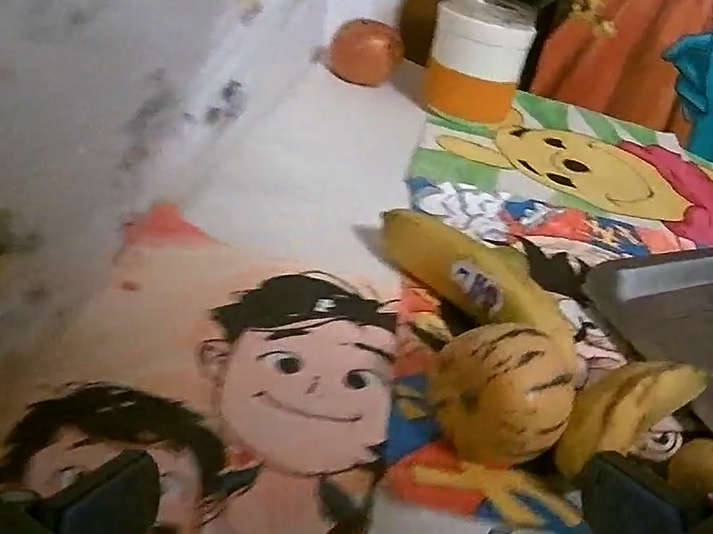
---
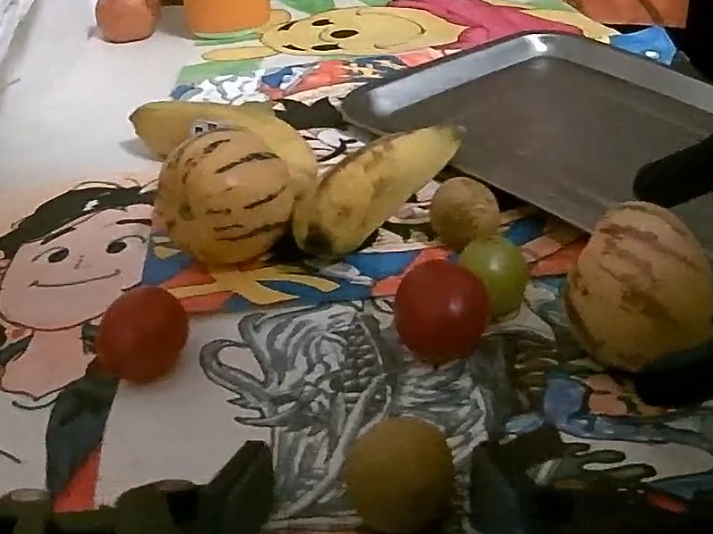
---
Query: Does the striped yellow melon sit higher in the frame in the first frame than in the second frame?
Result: no
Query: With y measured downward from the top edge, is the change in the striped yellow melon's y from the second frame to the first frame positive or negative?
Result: positive
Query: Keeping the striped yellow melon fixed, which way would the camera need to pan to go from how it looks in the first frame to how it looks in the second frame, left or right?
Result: right
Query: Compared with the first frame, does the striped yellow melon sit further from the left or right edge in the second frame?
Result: right
